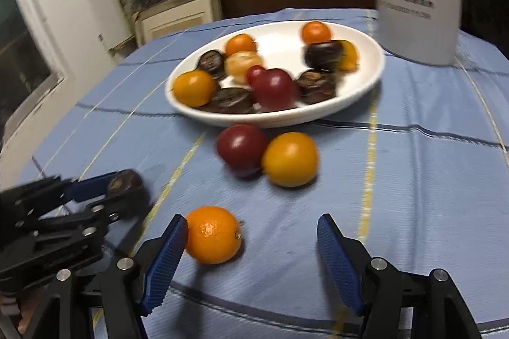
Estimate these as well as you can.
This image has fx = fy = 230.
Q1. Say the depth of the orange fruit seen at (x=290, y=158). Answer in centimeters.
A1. It's 14.5 centimeters away.

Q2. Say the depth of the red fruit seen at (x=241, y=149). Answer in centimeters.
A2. It's 15.9 centimeters away.

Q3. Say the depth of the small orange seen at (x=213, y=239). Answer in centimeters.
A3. It's 12.2 centimeters away.

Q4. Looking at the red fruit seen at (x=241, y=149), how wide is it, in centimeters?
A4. 3.5 centimeters, roughly.

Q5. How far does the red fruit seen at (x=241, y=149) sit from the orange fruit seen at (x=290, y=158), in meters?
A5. I get 0.035 meters.

